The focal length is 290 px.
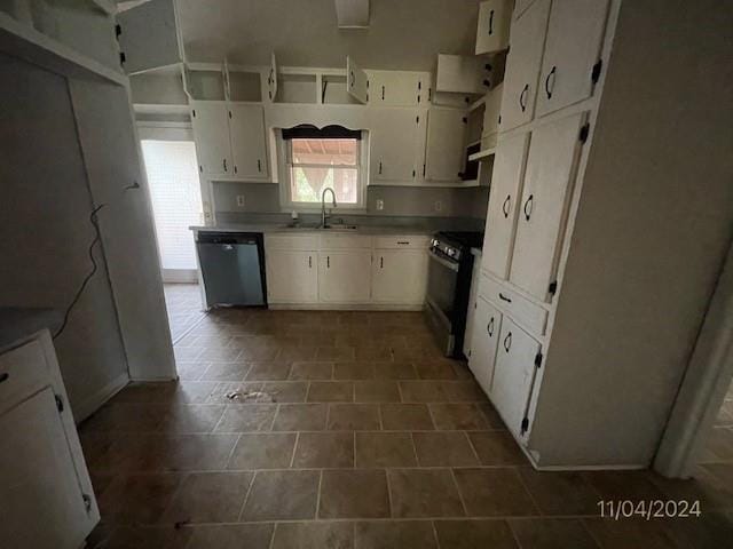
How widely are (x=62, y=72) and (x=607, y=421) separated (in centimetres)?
327

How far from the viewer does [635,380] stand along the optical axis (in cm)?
131

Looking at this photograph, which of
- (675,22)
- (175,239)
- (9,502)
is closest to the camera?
(9,502)

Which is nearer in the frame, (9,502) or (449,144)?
(9,502)

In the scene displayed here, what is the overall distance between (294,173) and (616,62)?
125 inches

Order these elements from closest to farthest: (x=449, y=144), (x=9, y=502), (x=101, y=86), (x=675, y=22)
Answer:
(x=9, y=502) → (x=675, y=22) → (x=101, y=86) → (x=449, y=144)

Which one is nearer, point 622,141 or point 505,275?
point 622,141

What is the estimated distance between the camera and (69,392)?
1.62 meters

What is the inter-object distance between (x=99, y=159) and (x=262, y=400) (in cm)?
177

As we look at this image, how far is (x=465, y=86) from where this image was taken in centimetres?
290

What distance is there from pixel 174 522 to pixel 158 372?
117 cm

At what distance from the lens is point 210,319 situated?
3094 mm

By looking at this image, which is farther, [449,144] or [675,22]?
[449,144]

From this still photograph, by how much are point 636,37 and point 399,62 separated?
260cm

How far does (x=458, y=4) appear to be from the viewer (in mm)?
2568

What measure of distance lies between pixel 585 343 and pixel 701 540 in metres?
0.86

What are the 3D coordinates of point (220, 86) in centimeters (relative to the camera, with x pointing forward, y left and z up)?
(326, 167, 215)

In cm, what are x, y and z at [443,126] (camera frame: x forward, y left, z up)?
(320, -87, 166)

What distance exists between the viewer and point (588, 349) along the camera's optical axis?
1283mm

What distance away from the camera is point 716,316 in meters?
1.20

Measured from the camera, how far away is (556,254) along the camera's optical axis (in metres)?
1.25

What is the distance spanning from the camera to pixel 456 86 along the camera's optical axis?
2.89 meters

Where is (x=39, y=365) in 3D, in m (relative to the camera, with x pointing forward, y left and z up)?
(0.87, 1.00, -0.28)
